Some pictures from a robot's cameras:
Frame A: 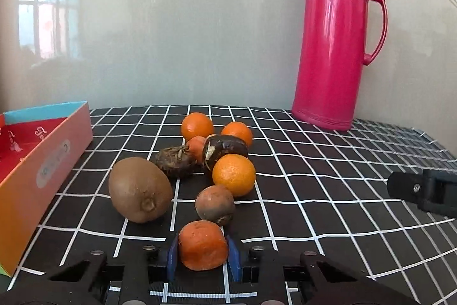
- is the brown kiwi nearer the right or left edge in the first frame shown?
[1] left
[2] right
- [1]
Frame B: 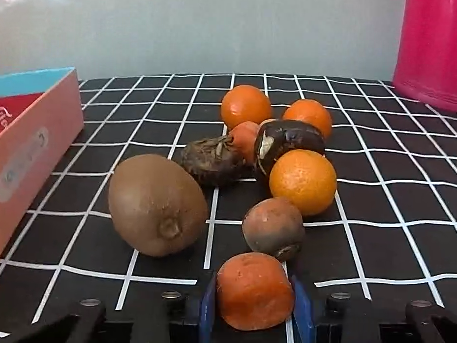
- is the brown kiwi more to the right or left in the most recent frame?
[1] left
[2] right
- [1]
